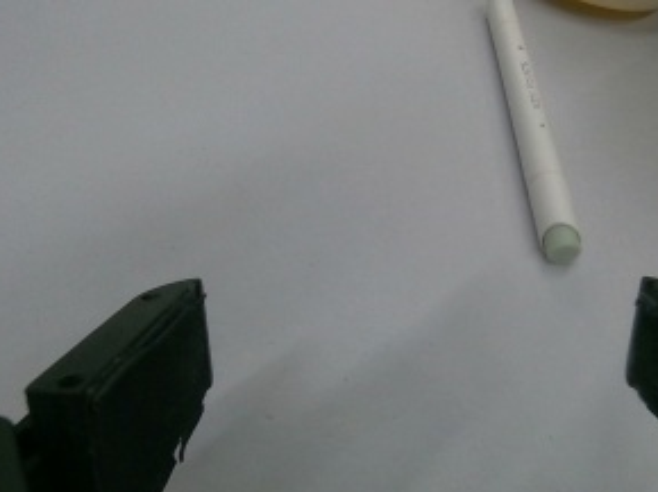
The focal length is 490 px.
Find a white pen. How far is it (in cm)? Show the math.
Position in the image: (534, 137)
Opposite edges: (513, 136), (548, 127)
Size in the image = sqrt((548 - 513)^2 + (136 - 127)^2) = 36 px
Real size ≈ 1.2 cm
Distance from the camera = focal length * real size / size in the image = 490 * 1.2 / 36 = 16.3 cm
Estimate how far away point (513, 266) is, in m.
0.155
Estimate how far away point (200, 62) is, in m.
0.191
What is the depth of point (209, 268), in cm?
14.2
